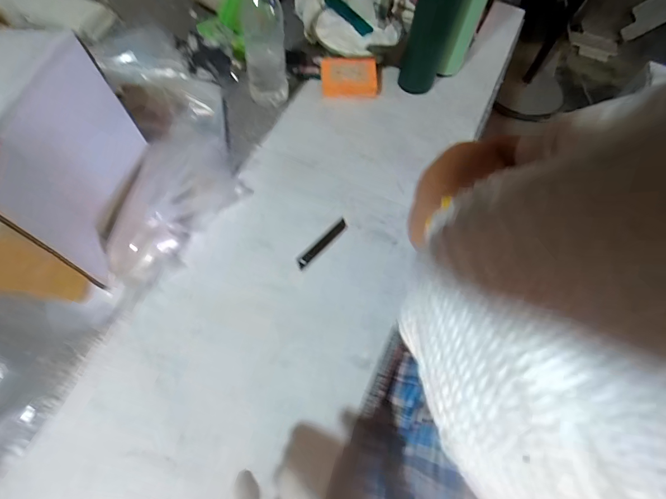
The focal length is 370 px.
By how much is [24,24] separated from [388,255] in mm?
879

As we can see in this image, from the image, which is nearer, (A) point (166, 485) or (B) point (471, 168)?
(B) point (471, 168)

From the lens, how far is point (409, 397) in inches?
19.59

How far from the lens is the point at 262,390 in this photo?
0.43m

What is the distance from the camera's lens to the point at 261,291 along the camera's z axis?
47.5cm

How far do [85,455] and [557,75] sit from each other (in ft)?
8.85

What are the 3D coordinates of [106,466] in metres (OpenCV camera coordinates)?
(-0.237, 0.228, 0.385)

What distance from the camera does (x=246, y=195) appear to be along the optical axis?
54.5 centimetres

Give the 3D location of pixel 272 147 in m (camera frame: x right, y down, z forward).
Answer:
(-0.098, -0.165, 0.596)

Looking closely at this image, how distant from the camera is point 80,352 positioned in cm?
44.7

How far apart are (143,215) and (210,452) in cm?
30.5

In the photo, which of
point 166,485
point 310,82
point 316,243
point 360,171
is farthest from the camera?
point 310,82

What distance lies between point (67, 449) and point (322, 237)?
1.241 ft

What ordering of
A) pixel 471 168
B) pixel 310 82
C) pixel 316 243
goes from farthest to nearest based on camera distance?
pixel 310 82
pixel 316 243
pixel 471 168

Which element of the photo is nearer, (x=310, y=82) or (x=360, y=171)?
(x=360, y=171)

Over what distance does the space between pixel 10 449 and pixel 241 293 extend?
29.3 centimetres

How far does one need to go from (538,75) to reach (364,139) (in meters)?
1.97

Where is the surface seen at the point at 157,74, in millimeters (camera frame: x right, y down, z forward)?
(-303, -302, 635)

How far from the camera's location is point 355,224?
1.769ft

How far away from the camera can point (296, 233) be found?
526 millimetres

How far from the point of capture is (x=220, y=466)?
392 millimetres

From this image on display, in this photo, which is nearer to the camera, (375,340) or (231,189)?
(375,340)

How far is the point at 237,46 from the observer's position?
693mm
